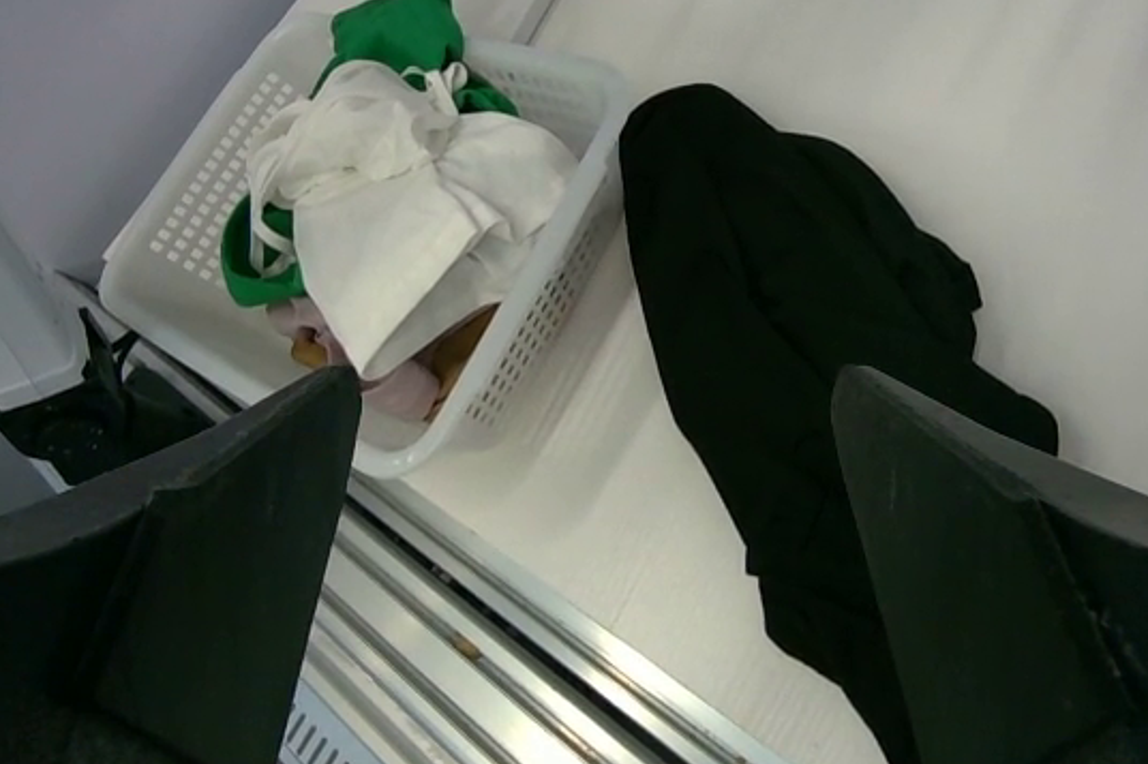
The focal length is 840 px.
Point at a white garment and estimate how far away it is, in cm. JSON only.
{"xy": [420, 202], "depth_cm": 47.0}
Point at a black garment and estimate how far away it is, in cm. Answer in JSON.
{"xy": [782, 270], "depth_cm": 46.7}
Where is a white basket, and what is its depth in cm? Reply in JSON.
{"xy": [159, 283], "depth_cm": 61.4}
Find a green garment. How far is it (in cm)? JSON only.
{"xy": [403, 31], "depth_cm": 54.2}
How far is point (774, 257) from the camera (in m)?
0.474
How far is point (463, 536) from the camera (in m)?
0.510
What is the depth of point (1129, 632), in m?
0.067
